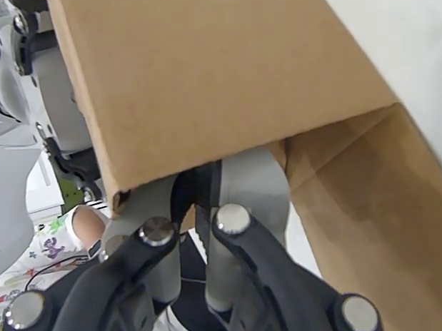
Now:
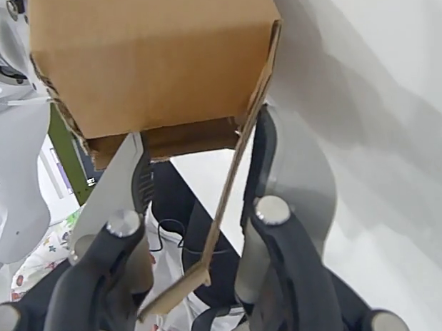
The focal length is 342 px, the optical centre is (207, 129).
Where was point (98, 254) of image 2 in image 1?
on the gripper
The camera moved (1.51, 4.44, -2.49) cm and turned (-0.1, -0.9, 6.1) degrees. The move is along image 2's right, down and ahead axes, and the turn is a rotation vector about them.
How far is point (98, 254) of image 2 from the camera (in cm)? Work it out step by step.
Same point in image 1: it moves with the camera, so can't triangulate
Depth by eye ≈ 7.8 cm
